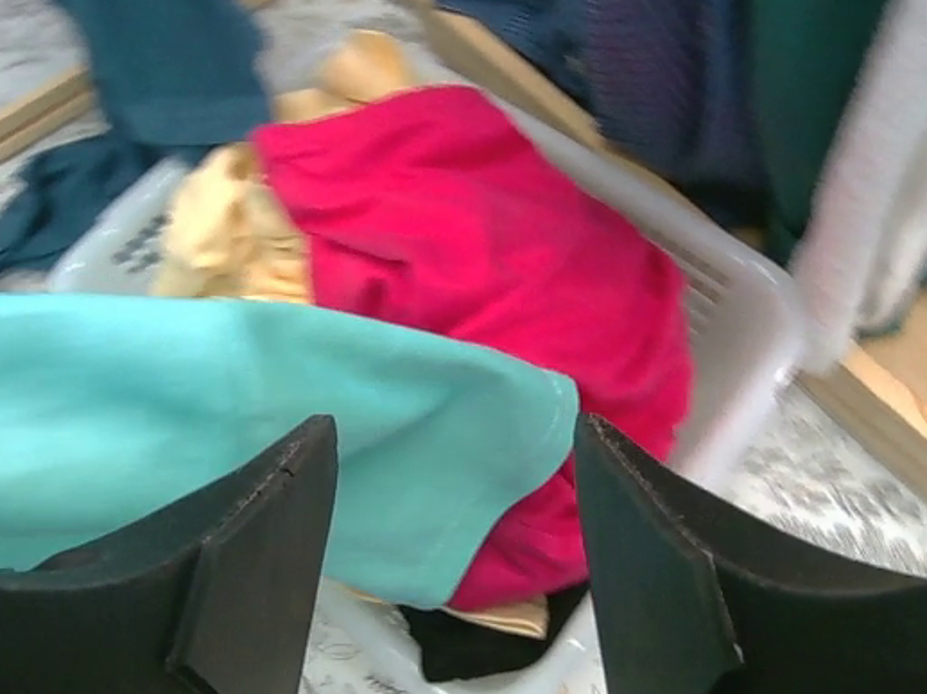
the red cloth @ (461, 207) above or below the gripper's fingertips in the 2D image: Above.
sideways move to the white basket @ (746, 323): 5.7 inches right.
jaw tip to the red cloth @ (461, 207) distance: 7.3 inches.
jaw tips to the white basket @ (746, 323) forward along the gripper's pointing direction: 6.1 inches.
